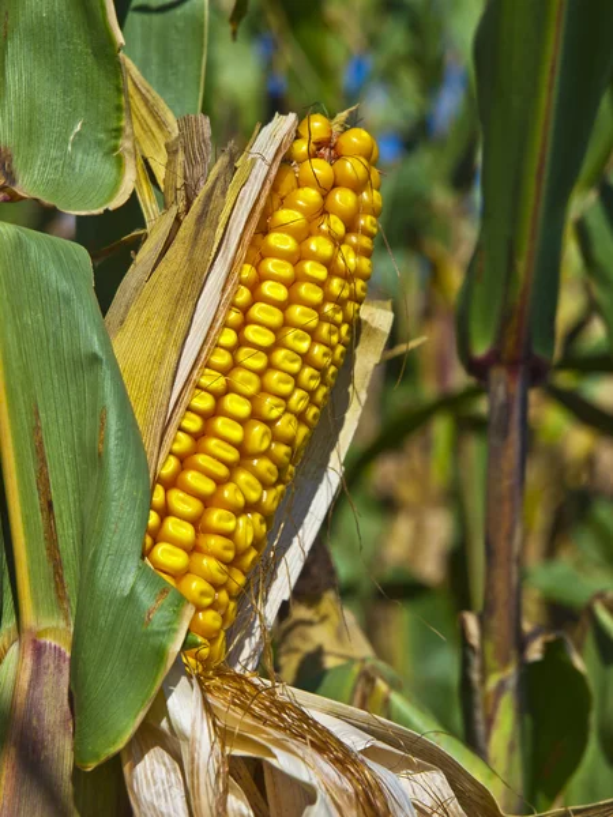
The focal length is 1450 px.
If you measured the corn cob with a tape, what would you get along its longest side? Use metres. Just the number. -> 0.179
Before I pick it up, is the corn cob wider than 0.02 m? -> Yes
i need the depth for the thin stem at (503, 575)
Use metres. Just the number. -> 0.614
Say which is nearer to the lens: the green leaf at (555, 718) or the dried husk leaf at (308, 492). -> dried husk leaf
